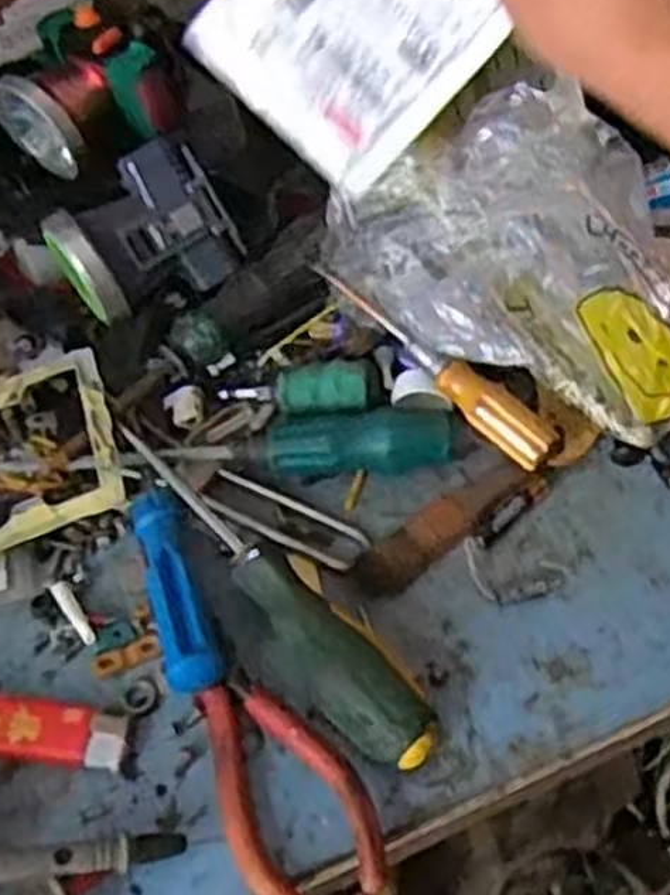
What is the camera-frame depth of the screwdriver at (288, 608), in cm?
43.3
